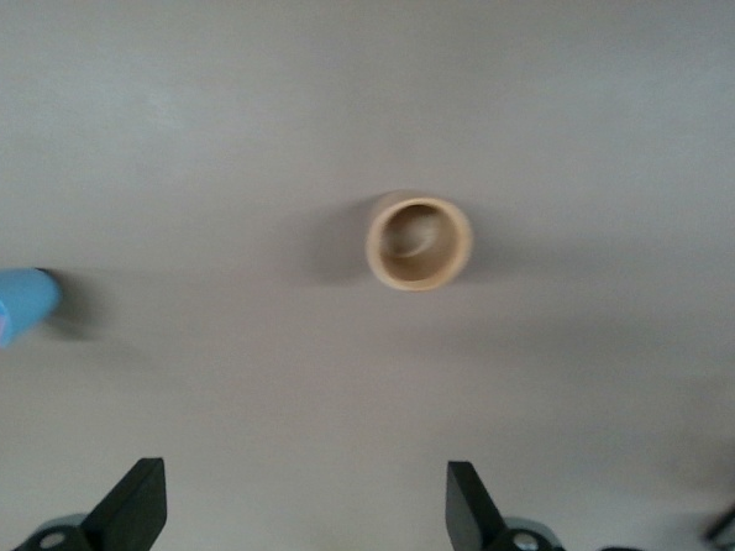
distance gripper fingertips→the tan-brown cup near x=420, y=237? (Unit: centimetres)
38.2 cm
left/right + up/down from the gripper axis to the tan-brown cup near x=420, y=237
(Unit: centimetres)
9.8 cm to the right and 8.4 cm up
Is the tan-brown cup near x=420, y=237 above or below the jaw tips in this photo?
above
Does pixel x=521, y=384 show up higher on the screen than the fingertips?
yes
